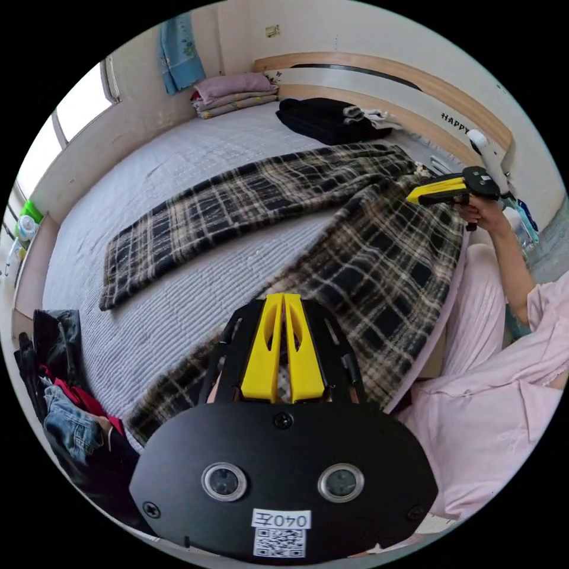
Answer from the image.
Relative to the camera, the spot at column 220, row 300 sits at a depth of 10 inches.
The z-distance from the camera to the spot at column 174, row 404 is 7 inches.
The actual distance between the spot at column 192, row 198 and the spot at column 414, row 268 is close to 21 inches.
